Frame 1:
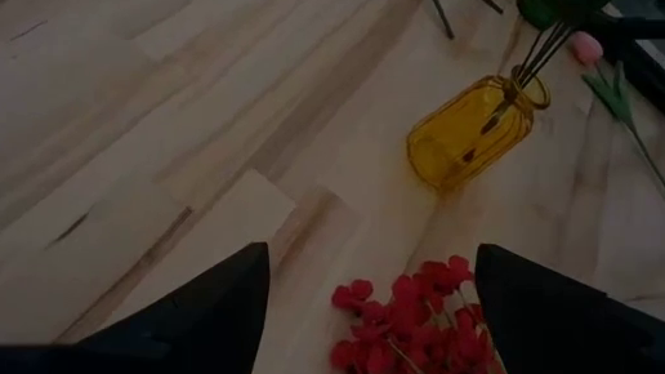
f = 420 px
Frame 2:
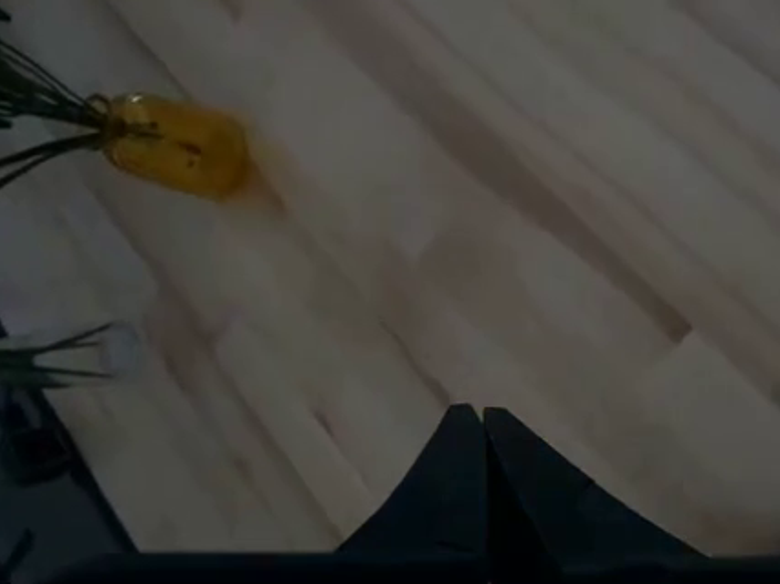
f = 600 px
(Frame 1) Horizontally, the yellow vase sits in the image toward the right.
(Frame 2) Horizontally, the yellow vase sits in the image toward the left.
